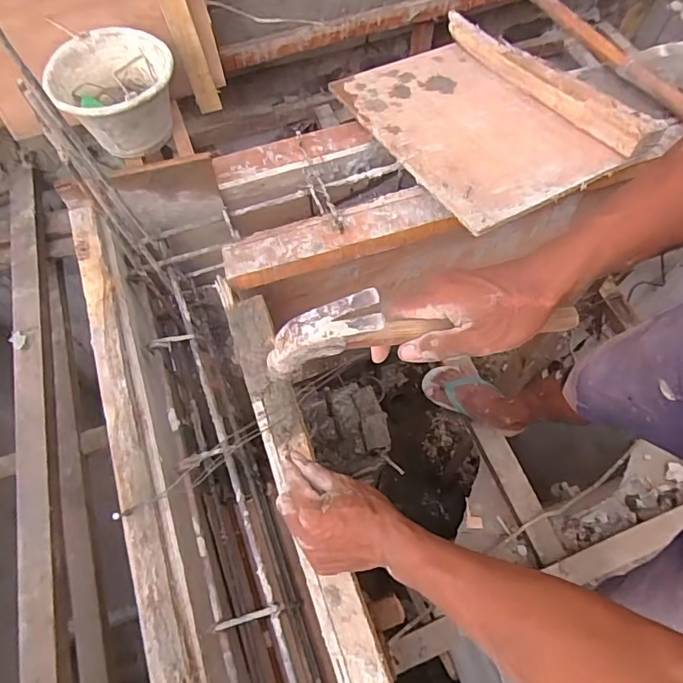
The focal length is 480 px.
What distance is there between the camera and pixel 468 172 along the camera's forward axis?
2.167ft

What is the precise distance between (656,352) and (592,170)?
258 millimetres

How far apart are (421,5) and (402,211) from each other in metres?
1.075

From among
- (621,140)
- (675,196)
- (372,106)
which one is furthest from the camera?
(372,106)

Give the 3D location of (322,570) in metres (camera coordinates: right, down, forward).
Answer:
(-0.018, 0.222, 0.469)

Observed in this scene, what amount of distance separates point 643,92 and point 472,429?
767mm

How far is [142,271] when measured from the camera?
669mm

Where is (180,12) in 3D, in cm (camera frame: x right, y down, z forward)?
(-35.2, -71.9, 105.3)

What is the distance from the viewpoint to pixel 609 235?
1.153ft

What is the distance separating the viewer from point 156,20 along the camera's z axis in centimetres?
105.1

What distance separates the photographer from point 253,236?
26.56 inches

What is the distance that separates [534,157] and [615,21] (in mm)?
1792

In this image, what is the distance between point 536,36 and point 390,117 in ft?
4.717

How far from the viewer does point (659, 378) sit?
63.9cm

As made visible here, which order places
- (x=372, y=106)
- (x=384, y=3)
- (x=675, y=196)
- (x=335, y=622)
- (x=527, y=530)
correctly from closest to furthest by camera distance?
1. (x=675, y=196)
2. (x=335, y=622)
3. (x=372, y=106)
4. (x=527, y=530)
5. (x=384, y=3)

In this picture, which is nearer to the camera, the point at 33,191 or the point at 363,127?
the point at 363,127

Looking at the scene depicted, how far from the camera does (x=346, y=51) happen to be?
159.4 cm

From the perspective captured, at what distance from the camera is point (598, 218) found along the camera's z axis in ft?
1.149

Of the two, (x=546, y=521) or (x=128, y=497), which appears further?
(x=546, y=521)

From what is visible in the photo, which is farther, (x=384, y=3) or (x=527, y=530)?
(x=384, y=3)

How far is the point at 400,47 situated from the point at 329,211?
1.261 metres

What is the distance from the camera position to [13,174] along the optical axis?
4.991ft

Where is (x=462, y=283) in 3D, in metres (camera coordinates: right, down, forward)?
(0.091, -0.044, 0.363)
